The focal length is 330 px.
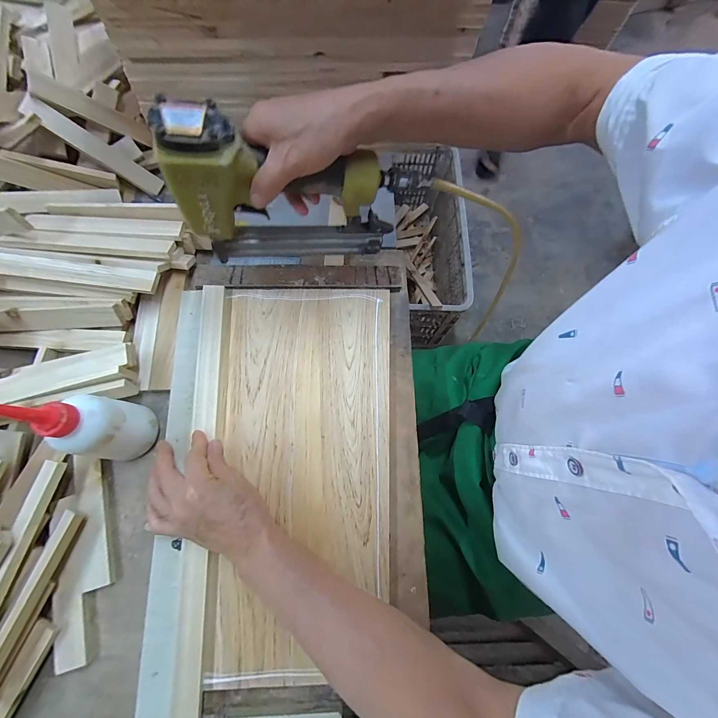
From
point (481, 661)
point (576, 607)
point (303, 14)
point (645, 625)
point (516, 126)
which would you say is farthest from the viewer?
point (481, 661)

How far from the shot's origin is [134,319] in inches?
16.73

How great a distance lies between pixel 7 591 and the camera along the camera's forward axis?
0.999 feet

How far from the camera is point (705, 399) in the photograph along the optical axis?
161 millimetres

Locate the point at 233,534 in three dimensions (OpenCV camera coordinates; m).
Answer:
(-0.116, 0.162, 0.300)

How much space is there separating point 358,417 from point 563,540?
0.23 metres

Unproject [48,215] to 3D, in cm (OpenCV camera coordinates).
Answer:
(-40.6, -18.8, 42.5)

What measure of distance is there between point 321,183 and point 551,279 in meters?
1.23

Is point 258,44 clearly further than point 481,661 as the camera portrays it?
No

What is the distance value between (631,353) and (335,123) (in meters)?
0.27

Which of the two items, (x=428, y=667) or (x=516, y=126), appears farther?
(x=516, y=126)

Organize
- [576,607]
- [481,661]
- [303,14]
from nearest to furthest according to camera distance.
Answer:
[576,607]
[303,14]
[481,661]

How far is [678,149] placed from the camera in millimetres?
207

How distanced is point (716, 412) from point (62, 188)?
69.1 centimetres

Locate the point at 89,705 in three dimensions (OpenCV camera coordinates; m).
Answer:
(-0.251, 0.323, 0.303)

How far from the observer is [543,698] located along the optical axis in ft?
0.65

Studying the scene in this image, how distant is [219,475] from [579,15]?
1511 mm

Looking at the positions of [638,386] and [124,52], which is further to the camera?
[124,52]

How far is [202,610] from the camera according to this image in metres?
0.33

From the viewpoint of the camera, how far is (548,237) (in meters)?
1.37

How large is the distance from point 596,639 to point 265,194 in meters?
0.42

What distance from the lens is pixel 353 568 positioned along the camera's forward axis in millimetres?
343

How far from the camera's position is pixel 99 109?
44.7 centimetres
